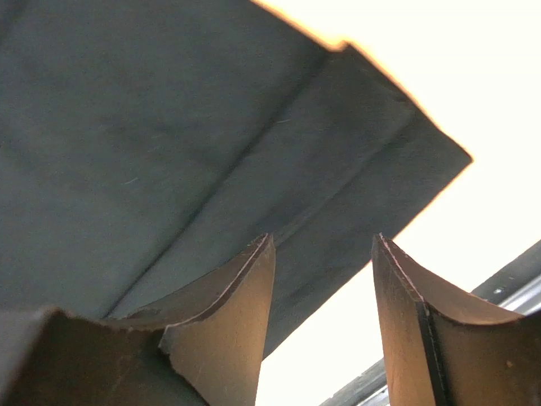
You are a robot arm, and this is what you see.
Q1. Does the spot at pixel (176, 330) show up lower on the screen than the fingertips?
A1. Yes

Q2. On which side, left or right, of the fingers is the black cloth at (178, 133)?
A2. Left

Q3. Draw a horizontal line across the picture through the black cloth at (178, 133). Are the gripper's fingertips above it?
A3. No

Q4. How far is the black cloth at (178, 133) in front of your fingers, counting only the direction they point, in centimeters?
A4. Approx. 8.0 centimeters

